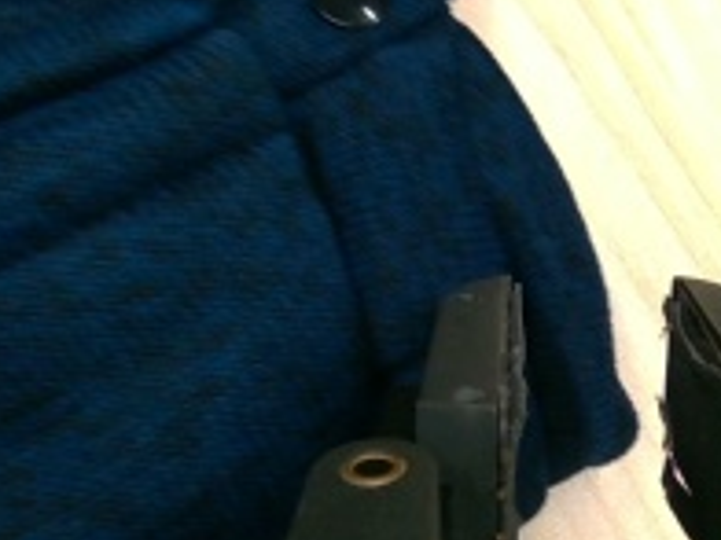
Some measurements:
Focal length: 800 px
Where along the depth axis is the garment @ (20, 222), counting from the camera, in centimetres? Digits only. 12.0
Estimate depth: the surface at (108, 501). Answer in centimetres. Digits only. 9.6
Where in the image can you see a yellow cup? no yellow cup in this image
